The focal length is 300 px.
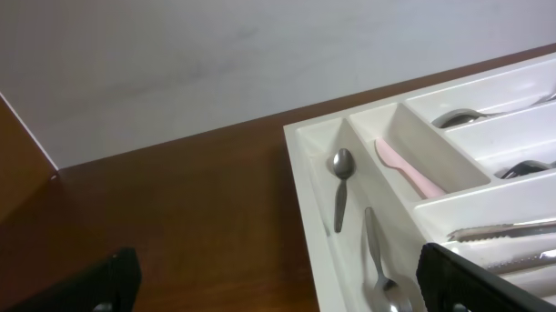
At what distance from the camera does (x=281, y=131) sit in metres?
0.542

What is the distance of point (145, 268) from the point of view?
34.6 centimetres

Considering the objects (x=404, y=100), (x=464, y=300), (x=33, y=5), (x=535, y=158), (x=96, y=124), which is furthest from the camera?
(x=96, y=124)

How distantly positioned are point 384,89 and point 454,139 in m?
0.265

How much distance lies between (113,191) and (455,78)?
2.146 feet

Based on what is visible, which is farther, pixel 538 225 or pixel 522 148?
pixel 522 148

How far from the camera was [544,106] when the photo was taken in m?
0.325

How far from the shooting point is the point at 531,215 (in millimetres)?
261

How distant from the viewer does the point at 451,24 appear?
1.756 ft

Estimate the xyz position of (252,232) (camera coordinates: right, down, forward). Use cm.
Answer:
(-3.0, 9.0, 34.9)

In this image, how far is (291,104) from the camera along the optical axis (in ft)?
1.991

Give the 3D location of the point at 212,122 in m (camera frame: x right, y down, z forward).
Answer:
(-0.137, -0.070, 0.620)

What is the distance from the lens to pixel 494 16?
0.530 metres

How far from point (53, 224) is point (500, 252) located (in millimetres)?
607

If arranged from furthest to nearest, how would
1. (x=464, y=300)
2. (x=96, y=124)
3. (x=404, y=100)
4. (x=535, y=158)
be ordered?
(x=96, y=124)
(x=404, y=100)
(x=535, y=158)
(x=464, y=300)

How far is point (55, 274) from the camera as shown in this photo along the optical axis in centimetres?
37.9

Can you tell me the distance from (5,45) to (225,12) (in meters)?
0.409

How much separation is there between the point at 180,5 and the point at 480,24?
54.3 centimetres

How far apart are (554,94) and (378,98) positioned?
0.248 metres

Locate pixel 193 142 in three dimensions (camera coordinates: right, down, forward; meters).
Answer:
(-0.172, -0.028, 0.604)

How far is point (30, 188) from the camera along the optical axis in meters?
0.596

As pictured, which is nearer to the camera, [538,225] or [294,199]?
[538,225]

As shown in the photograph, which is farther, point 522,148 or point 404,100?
point 404,100
